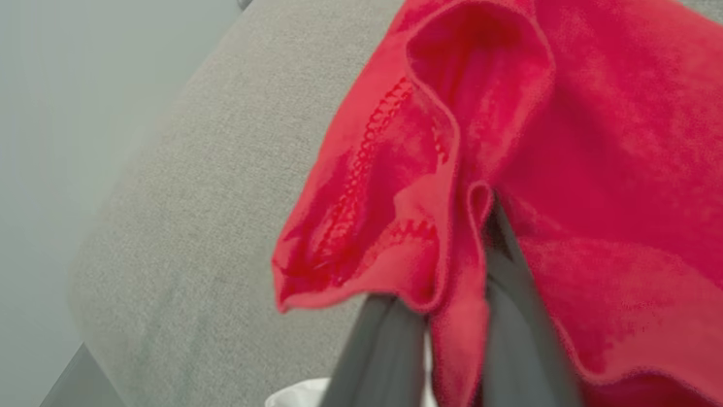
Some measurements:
Prompt: How far is the spot at pixel column 154, row 201 from me, looking through this camera (centimetres)?
Response: 45.1

Prompt: Please determine how far apart the spot at pixel column 198, row 345 and the spot at pixel column 251, row 216 are. I need it in centimetres.
Response: 8.7

Prompt: Which one's nearer, the spot at pixel column 198, row 345 or the spot at pixel column 144, row 230?
Response: spot at pixel column 198, row 345

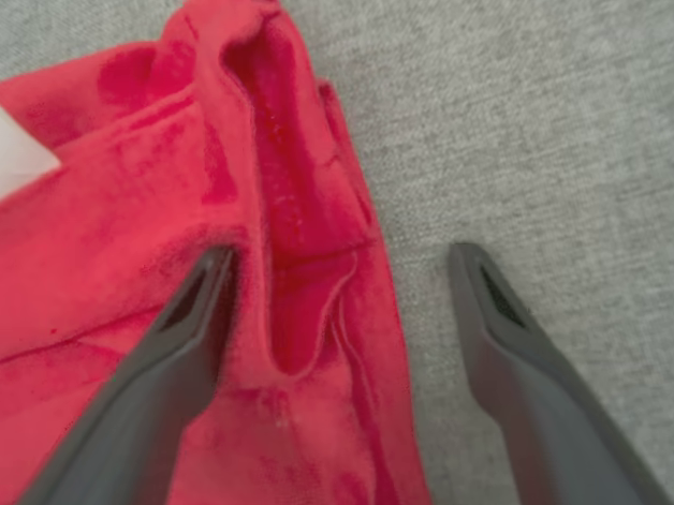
Prompt: How far is the spot at pixel column 526, row 182 from me, looking through this camera (centimetres)?
Response: 9.3

Prompt: Please determine how far apart the spot at pixel column 526, row 182 and the spot at pixel column 653, row 191 are. I need it in centimetres.
Response: 2.0

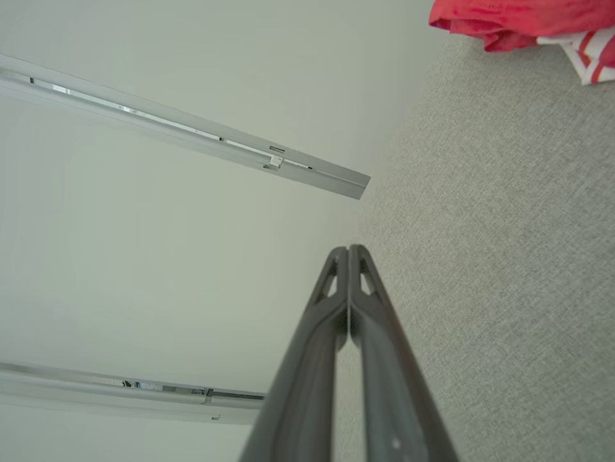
Prompt: How far is the garment near column 576, row 25 from me, looking through this camera (centimetres)?
Response: 12.6

Prompt: Please determine how far apart the garment near column 576, row 25 and the spot at pixel column 79, row 329 are. I need it in centimetres.
Response: 142.9

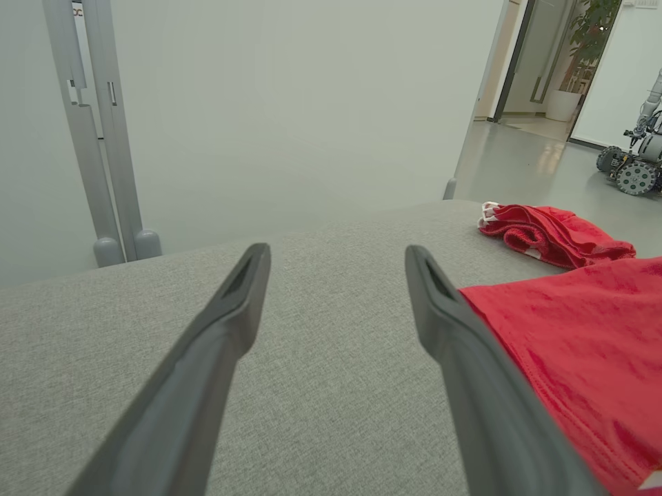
Prompt: How far is the garment near column 609, row 351 from me, looking through this camera (centimetres)?
Response: 24.8

Prompt: Please determine how far apart the spot at pixel column 446, row 92 and the garment near column 609, row 351 are. I need it in centimetres.
Response: 88.6

